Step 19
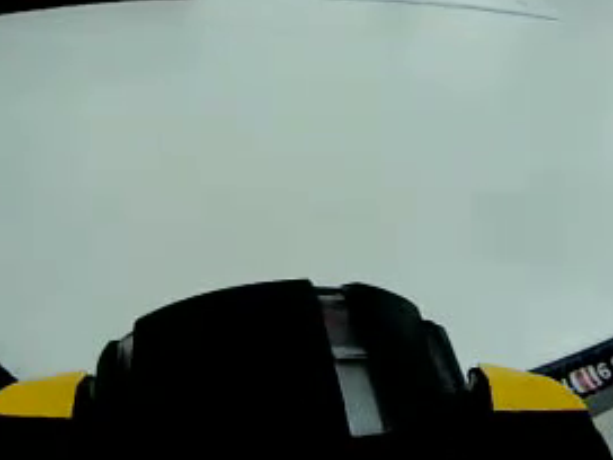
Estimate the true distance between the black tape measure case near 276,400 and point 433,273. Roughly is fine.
Point 433,273 lies at a distance from the black tape measure case near 276,400 of about 0.15 metres.

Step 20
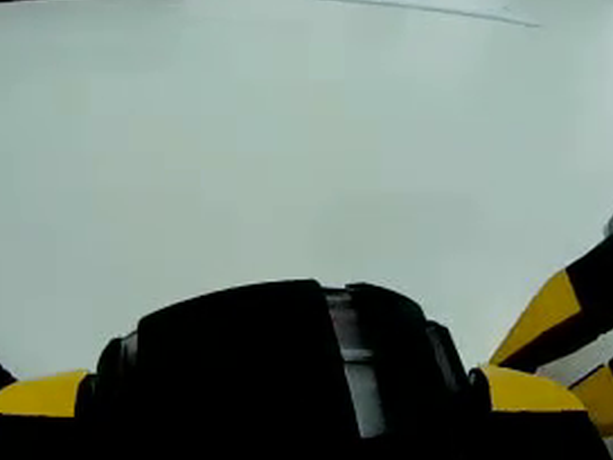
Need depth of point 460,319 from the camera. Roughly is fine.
The camera is separated from point 460,319 by 0.20 metres.

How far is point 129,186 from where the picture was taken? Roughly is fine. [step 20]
Point 129,186 has a depth from the camera of 0.22 metres.

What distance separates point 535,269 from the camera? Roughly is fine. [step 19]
The image puts point 535,269 at a depth of 0.22 metres.

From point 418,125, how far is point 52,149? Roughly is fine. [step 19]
Point 418,125 and point 52,149 sit about 0.22 metres from each other.

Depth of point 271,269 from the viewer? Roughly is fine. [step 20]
The camera is separated from point 271,269 by 0.20 metres.

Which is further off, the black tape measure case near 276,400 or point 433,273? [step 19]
Comparing the black tape measure case near 276,400 with point 433,273, the object at greater depth is point 433,273.

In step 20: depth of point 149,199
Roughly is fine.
The depth at point 149,199 is 0.22 metres.

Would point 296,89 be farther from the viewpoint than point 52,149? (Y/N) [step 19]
Y

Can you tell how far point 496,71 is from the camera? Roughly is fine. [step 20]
The estimated depth of point 496,71 from the camera is 0.39 metres.

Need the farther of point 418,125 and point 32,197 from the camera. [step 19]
Comparing how far point 418,125 and point 32,197 are from the camera, the farther is point 418,125.

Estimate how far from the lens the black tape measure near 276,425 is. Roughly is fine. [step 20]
The z-distance from the camera to the black tape measure near 276,425 is 0.08 metres.

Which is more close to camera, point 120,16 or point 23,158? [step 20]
Looking at point 120,16 and point 23,158, the camera sits closer to point 23,158.

